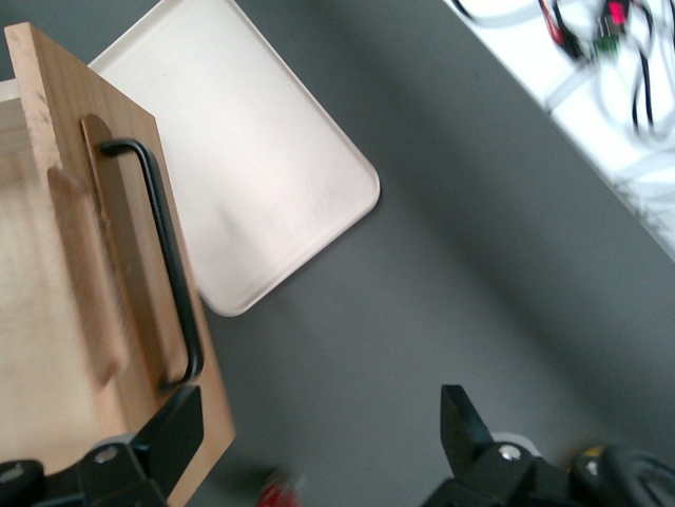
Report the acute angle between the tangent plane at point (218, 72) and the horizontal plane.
Approximately 0 degrees.
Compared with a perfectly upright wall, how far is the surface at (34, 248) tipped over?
Approximately 79 degrees.
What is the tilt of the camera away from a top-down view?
Approximately 5 degrees.
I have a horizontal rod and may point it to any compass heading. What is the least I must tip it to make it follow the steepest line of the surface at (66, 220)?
Approximately 76 degrees.
